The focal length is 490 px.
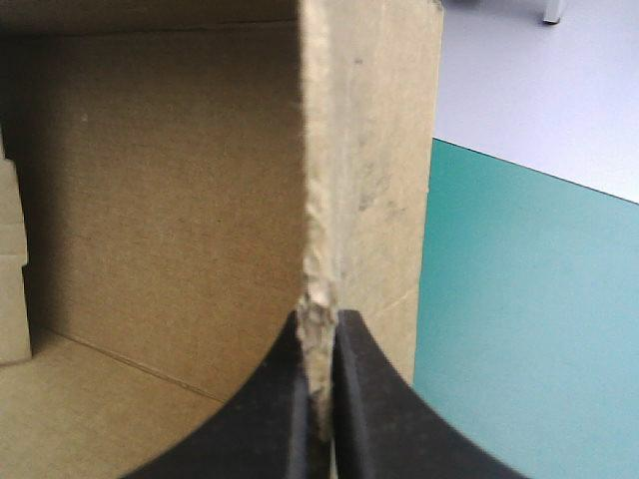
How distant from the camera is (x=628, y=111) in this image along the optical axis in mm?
1652

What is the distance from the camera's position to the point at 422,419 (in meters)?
0.07

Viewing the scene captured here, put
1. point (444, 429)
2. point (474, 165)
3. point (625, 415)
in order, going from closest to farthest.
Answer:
point (444, 429), point (625, 415), point (474, 165)

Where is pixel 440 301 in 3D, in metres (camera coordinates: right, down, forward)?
(0.120, 0.084, 0.486)

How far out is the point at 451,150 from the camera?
1.956ft

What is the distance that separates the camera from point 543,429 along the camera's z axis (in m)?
0.41

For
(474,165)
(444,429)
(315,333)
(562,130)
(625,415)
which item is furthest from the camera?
(562,130)

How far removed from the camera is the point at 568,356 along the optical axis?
1.424 ft

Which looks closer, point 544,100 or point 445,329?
point 445,329

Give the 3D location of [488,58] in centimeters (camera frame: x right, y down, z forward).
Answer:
(67.0, -62.3, 195.6)

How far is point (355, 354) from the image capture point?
9.5cm

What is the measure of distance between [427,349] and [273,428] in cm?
41.6

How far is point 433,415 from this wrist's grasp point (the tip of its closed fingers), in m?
0.05

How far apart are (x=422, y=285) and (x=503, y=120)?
4.659 ft

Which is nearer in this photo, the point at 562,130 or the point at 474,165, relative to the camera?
the point at 474,165

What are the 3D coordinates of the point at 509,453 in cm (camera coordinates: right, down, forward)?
(15.4, 19.1, 40.1)

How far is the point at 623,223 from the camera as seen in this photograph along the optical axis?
19.55 inches

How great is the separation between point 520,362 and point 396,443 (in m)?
0.42

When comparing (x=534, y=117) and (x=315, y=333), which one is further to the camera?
(x=534, y=117)

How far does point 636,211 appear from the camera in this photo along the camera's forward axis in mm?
501

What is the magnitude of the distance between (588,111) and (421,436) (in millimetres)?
1895

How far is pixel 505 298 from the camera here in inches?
18.71

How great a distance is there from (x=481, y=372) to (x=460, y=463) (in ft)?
1.35

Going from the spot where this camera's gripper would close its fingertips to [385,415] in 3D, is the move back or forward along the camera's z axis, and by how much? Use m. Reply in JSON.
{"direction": "back", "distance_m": 0.047}

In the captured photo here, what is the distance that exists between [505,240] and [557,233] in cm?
5.1

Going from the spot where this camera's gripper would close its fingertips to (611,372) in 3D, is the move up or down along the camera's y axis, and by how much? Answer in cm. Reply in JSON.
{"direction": "down", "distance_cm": 10.0}

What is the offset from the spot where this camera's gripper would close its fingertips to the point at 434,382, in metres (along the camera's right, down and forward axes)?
(0.103, 0.117, 0.321)
